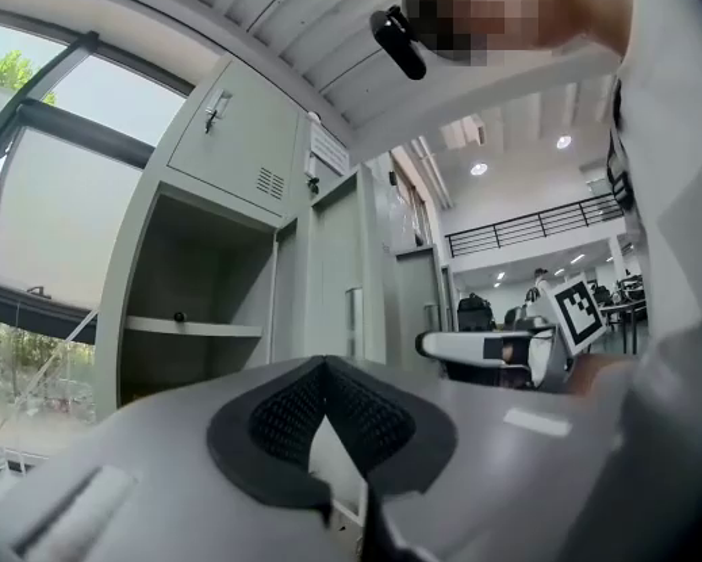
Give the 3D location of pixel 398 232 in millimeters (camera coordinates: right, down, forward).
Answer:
(260, -261, 1081)

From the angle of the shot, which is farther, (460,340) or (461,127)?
(461,127)

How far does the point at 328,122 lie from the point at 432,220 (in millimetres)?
5263

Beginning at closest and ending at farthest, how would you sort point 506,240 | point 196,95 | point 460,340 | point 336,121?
1. point 460,340
2. point 196,95
3. point 336,121
4. point 506,240

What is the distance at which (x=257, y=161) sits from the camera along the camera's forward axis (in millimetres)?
373

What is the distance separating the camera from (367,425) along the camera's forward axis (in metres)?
0.081

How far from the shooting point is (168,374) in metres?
0.460

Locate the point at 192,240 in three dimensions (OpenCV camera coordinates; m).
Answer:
(-0.421, -0.101, 0.444)

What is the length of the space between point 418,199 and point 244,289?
6.225m

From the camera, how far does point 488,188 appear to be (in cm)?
548.9

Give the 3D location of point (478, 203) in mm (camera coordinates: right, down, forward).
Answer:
(4070, -2327, 5721)

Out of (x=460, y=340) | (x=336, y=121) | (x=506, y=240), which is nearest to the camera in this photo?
(x=460, y=340)

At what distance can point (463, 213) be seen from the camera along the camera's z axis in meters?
5.989

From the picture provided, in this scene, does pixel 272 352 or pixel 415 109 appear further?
pixel 415 109

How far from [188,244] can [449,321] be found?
0.886 m

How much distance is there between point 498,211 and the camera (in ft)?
17.743

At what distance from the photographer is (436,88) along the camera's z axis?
3.864 feet

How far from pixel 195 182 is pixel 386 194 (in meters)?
0.930

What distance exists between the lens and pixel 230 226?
379 millimetres

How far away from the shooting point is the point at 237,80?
1.058 ft

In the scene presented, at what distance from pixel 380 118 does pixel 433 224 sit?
4.900m

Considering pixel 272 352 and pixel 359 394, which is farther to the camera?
pixel 272 352

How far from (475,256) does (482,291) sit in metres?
1.169
